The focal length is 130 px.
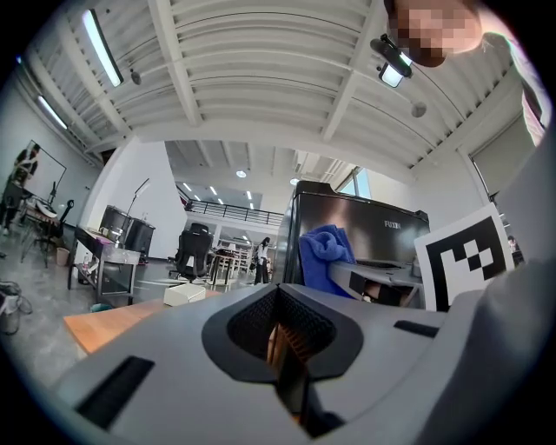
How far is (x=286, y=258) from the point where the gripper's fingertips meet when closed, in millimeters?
118

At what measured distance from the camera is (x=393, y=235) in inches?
8.57

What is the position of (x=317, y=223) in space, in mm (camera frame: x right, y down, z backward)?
(70, 7, -220)

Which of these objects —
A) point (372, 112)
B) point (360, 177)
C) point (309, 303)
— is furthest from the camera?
point (360, 177)

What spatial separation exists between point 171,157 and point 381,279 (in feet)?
24.237

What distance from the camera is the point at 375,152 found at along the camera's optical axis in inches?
68.77

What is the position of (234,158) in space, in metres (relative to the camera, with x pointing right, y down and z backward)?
(-1.690, -2.457, -4.881)

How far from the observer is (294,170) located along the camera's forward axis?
5.445 m

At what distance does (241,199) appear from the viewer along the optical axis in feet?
20.072

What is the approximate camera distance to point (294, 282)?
189 mm

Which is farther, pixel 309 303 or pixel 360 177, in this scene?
pixel 360 177

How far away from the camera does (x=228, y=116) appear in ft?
5.149

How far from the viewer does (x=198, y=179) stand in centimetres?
541.9

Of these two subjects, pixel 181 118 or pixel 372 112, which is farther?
pixel 181 118

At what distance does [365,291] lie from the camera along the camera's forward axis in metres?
0.109

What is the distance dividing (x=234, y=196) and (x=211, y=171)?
5.197ft

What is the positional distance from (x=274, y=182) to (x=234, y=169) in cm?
194.9

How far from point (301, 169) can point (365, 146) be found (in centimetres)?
375.8

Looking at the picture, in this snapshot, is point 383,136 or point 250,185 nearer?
point 383,136

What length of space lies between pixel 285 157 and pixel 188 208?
206.63 inches

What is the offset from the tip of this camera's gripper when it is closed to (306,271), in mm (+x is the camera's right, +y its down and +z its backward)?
(32, 18, -61)

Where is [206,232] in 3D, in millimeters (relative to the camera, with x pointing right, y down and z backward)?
(-1084, 200, -1868)

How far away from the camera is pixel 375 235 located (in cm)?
21.5

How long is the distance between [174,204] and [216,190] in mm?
2247

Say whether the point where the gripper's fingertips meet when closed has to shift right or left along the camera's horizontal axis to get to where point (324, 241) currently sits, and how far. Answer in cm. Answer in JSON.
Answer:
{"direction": "right", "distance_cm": 5.5}

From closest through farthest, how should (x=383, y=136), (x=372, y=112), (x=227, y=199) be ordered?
(x=372, y=112)
(x=383, y=136)
(x=227, y=199)

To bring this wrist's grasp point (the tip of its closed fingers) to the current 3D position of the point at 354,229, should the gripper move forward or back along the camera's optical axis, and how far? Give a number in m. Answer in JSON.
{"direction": "forward", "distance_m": 0.108}
